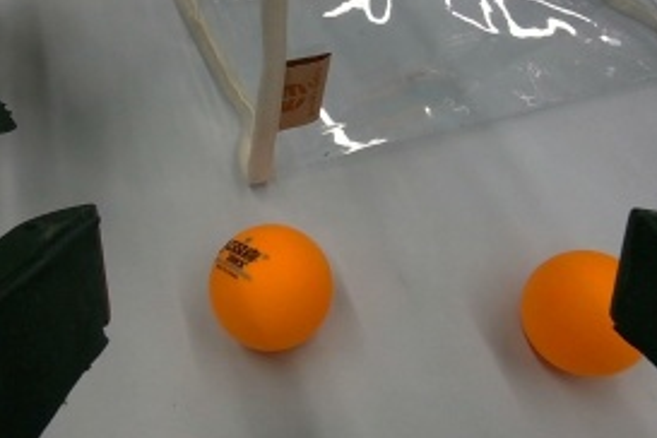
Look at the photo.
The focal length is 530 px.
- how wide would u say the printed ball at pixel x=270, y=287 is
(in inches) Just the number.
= 1.5
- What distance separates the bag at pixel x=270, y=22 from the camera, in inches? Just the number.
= 5.7
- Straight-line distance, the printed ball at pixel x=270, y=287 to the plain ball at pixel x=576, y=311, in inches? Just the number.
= 3.7
